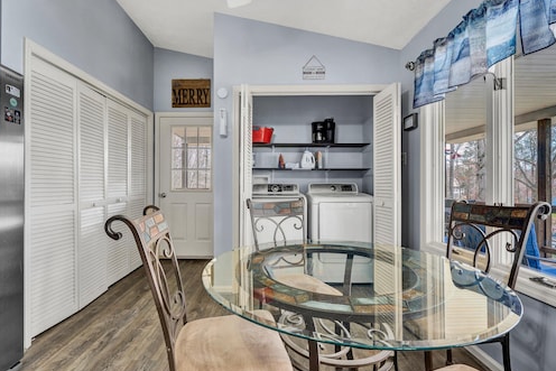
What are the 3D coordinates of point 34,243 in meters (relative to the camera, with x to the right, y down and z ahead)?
(-1.67, 0.40, 2.07)

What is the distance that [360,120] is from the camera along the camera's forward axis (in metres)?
4.28

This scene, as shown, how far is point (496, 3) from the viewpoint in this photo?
1.76m

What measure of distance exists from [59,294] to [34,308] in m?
0.27

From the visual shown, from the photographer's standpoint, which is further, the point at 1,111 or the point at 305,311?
the point at 1,111

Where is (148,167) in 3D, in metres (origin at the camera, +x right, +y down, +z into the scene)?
(-1.72, -0.24, 4.10)

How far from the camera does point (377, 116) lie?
10.7ft

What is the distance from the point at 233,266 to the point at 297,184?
278 cm

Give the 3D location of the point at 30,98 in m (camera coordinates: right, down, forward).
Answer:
(-1.65, -0.58, 2.02)

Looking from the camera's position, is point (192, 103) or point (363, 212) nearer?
point (363, 212)

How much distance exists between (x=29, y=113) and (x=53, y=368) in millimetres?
1604

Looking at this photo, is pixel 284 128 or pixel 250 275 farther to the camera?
pixel 284 128

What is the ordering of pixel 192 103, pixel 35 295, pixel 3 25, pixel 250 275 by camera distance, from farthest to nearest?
pixel 192 103 → pixel 35 295 → pixel 3 25 → pixel 250 275

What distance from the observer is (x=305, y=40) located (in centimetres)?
323

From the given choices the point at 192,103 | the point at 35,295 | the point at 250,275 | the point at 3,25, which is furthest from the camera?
the point at 192,103

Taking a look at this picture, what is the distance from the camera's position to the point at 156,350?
2041mm

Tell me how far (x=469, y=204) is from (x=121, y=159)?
3.21 meters

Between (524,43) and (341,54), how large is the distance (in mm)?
1879

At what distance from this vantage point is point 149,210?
56.8 inches

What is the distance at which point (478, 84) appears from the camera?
2.27 m

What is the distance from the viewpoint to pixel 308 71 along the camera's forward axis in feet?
10.6

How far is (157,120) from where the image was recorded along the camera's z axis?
4.18 metres

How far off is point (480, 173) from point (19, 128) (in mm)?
2837
